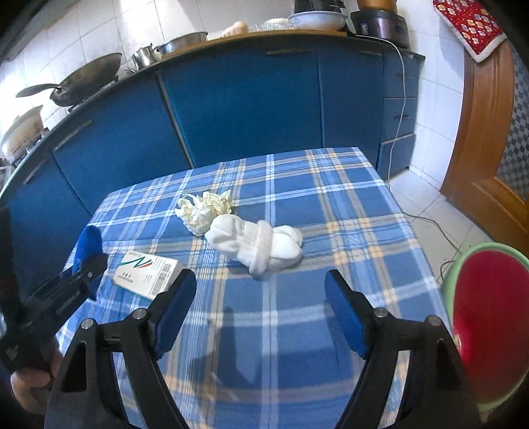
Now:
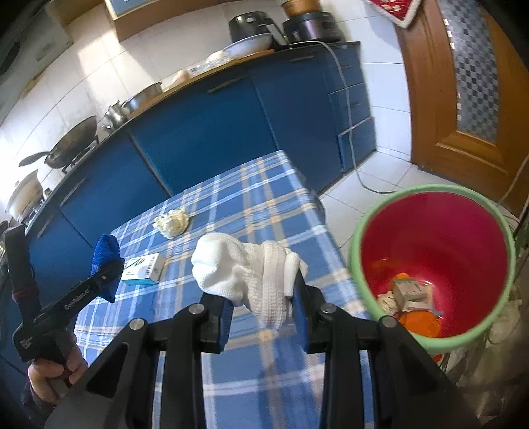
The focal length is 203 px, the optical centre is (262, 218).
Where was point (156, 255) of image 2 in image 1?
[173, 262]
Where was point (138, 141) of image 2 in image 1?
[167, 88]
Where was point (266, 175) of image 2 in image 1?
[347, 176]
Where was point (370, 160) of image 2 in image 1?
[400, 177]
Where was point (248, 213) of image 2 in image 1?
[333, 230]
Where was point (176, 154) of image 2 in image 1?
[210, 115]
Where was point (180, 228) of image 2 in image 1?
hidden
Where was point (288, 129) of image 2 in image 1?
[338, 122]
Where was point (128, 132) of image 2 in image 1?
[156, 76]
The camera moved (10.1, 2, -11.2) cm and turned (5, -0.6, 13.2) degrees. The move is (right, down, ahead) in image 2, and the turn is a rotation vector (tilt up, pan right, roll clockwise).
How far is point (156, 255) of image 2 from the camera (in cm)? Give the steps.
In image 1: (173, 262)
Lens distortion: too large to triangulate
Depth ≈ 29.9 cm
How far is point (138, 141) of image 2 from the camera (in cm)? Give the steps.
In image 1: (167, 88)
Lens distortion: too large to triangulate
Depth ≈ 53.4 cm
